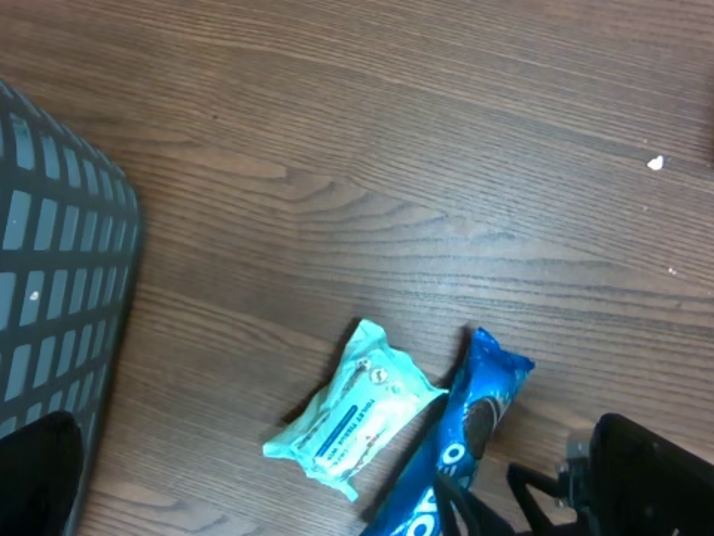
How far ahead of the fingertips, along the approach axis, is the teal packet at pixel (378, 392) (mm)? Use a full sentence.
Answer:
The forward offset of the teal packet at pixel (378, 392) from the gripper's fingertips along the gripper's axis is 210 millimeters.
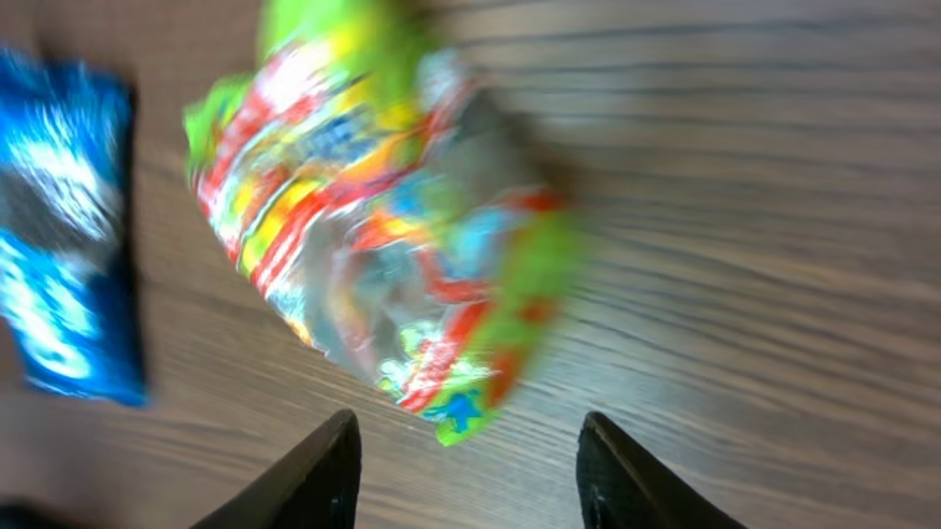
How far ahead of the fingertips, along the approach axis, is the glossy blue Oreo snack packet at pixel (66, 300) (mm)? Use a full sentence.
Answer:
The forward offset of the glossy blue Oreo snack packet at pixel (66, 300) from the gripper's fingertips along the gripper's axis is 124 millimeters.
